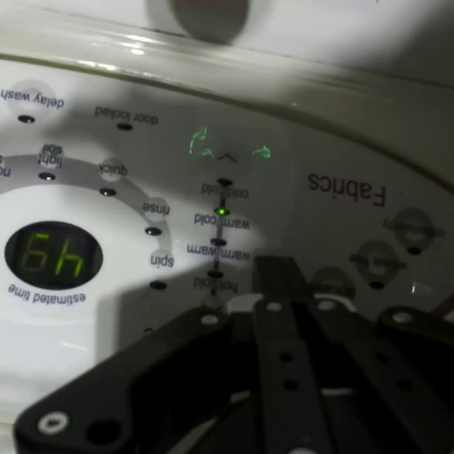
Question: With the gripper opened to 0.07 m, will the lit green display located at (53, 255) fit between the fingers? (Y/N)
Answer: Y

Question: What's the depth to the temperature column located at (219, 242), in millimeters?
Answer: 176 mm

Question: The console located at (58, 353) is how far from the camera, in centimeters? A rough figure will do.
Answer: 16 cm

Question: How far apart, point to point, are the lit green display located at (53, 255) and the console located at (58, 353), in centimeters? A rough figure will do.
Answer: 3 cm

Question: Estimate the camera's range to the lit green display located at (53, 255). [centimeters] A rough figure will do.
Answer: 17 cm

